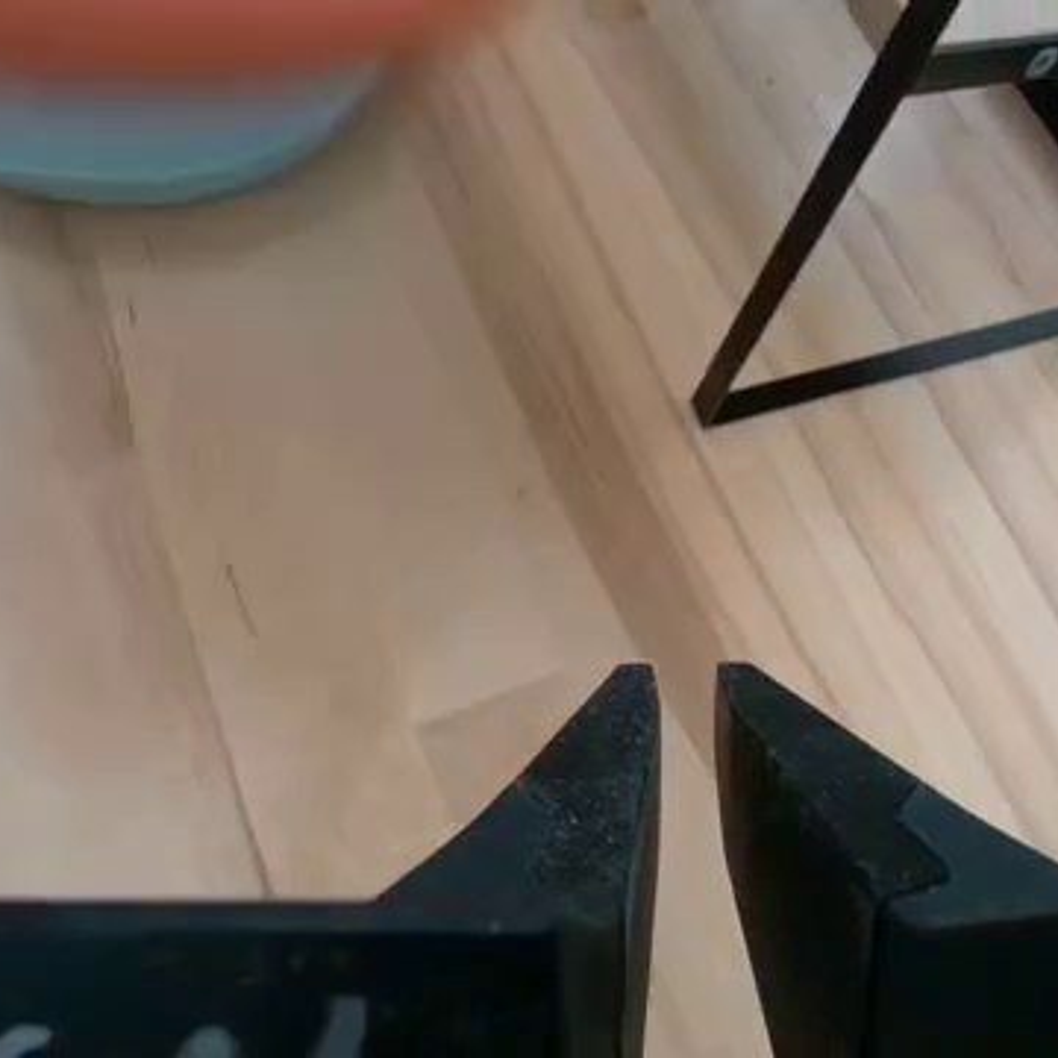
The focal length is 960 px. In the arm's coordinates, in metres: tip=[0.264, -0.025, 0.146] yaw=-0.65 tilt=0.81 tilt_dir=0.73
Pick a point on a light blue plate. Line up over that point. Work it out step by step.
Light blue plate: pixel (77, 145)
Where the gripper would land: (531, 850)
Offset right in the picture ≈ -0.153 m
Offset up in the picture ≈ 0.208 m
Picture right, in the arm's axes = (cos(yaw), sin(yaw)) = (cos(-0.65), sin(-0.65)) = (0.796, -0.605)
Picture up, in the arm's axes = (-sin(yaw), cos(yaw)) = (0.605, 0.796)
Move = offset right · picture right + offset up · picture up = -0.153 · (0.796, -0.605) + 0.208 · (0.605, 0.796) = (0.004, 0.258) m
Goal = tip + move = (0.264, -0.025) + (0.004, 0.258) = (0.268, 0.233) m
Length of the move = √(0.004² + 0.258²) = 0.258 m
Lined up before moving (within 0.02 m)? 0.258 ≥ 0.02, so no
